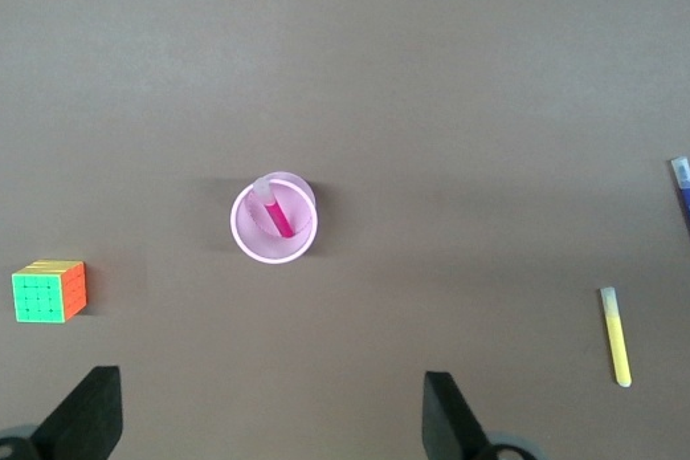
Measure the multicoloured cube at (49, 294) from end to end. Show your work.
Actual span: about 7.5 cm
Edge pixels: (49, 260), (49, 321)
Span in the image = 321 - 260 = 61 px
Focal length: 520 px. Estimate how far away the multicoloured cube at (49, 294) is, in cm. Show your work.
Depth = focal length * actual span / span in the image = 520 * 7.5 / 61 = 63.9 cm
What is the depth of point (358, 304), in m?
0.642
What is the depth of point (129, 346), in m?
0.667
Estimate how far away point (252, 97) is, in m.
0.603
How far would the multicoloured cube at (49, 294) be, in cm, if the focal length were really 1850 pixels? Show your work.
Depth = focal length * actual span / span in the image = 1850 * 7.5 / 61 = 227.5 cm
